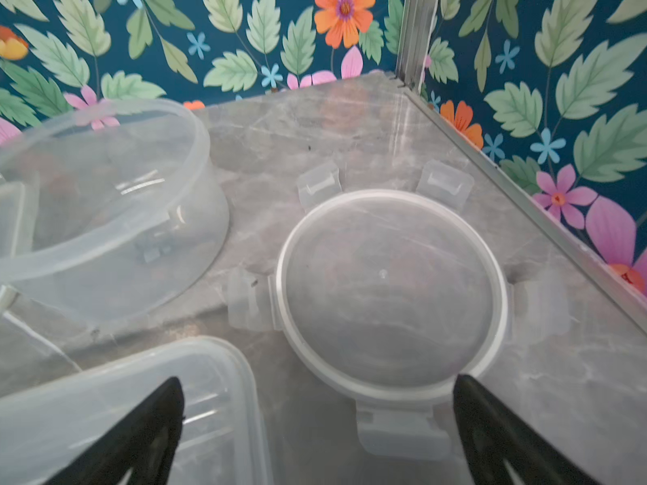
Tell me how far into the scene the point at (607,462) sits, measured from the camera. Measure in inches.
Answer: 5.4 in
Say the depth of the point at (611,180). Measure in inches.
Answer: 9.6 in
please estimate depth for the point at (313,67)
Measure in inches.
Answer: 15.2 in
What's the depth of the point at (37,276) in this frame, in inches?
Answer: 5.2 in
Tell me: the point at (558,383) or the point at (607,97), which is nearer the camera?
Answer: the point at (558,383)
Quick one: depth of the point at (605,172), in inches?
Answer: 9.7 in
